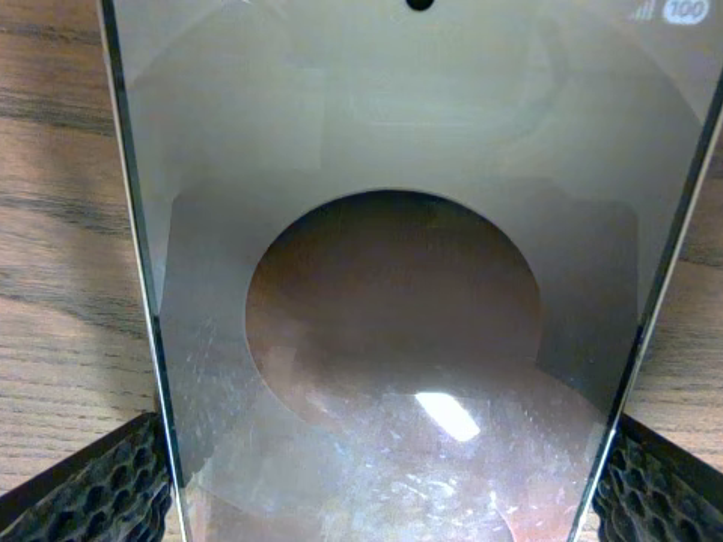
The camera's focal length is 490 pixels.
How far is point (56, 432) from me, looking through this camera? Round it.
Around 10 centimetres.

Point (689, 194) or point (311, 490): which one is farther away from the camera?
Point (311, 490).

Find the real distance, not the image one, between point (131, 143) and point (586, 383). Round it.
Around 8 centimetres.

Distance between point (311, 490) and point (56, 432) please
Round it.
Around 5 centimetres.

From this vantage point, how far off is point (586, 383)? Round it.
Around 8 centimetres.

